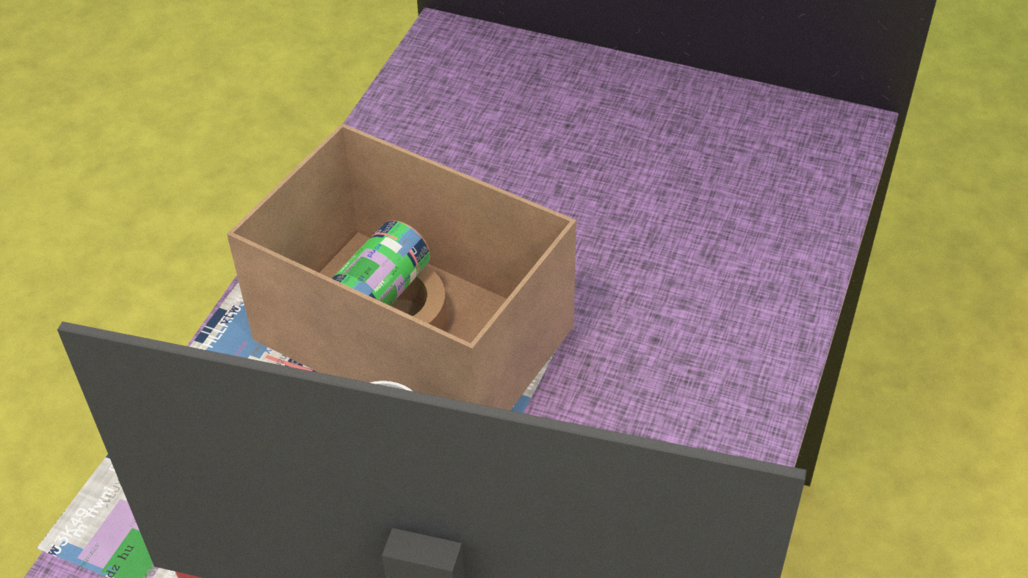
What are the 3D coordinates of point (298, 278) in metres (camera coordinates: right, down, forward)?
(-0.219, -0.011, 1.381)

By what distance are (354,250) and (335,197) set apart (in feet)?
0.273

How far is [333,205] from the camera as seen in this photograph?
155.8cm

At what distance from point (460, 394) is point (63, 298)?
1.617 meters

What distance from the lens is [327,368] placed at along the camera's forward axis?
147.7 cm

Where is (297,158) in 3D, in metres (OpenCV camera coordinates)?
(-0.479, -0.289, 3.003)

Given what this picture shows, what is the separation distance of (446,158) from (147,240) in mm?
1309

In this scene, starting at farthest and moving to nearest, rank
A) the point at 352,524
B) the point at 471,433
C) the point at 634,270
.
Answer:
1. the point at 634,270
2. the point at 352,524
3. the point at 471,433

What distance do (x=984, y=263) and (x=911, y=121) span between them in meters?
0.443

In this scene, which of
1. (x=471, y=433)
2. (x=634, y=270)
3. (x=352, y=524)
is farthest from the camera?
(x=634, y=270)

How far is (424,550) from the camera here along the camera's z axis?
1.019m

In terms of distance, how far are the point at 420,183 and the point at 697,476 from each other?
0.696 m

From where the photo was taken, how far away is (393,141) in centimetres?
174.6

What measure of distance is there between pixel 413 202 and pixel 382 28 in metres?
1.868

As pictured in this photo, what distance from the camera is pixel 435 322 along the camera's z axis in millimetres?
1484

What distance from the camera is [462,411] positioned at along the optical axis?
0.900m

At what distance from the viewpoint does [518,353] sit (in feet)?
4.623

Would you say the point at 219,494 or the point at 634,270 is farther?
the point at 634,270

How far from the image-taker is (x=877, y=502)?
2.382m

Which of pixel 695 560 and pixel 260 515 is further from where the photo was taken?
pixel 260 515

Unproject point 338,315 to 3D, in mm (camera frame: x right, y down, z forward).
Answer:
(-179, 27, 1387)

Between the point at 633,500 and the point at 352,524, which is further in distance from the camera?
the point at 352,524

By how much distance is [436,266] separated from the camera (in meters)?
1.591
